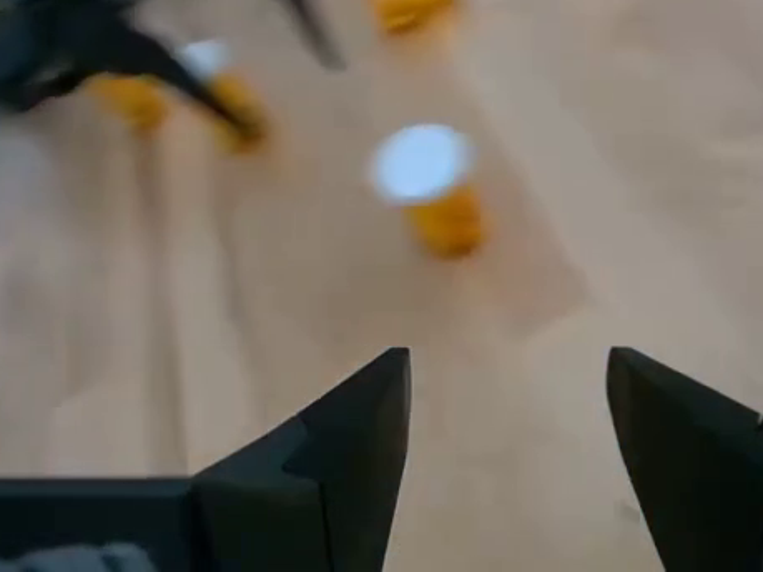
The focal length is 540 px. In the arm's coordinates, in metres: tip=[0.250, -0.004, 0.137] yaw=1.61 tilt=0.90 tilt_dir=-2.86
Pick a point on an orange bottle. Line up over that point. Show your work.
Orange bottle: pixel (429, 180)
Where the gripper would land: (581, 476)
Gap right in the picture: about -0.049 m
Gap up in the picture: about 0.124 m
Picture right, in the arm's axes = (cos(yaw), sin(yaw)) = (cos(1.61), sin(1.61)) = (-0.039, 0.999)
Picture up, in the arm's axes = (-sin(yaw), cos(yaw)) = (-0.999, -0.039)
Move = gap right * picture right + gap up * picture up = -0.049 * (-0.039, 0.999) + 0.124 * (-0.999, -0.039) = (-0.122, -0.054) m
New position = tip + move = (0.250, -0.004) + (-0.122, -0.054) = (0.128, -0.058) m
Distance to move = sqrt((-0.122)^2 + (-0.054)^2) = 0.133 m
Lined up already (within 0.02 m)? 0.133 >= 0.02, so no
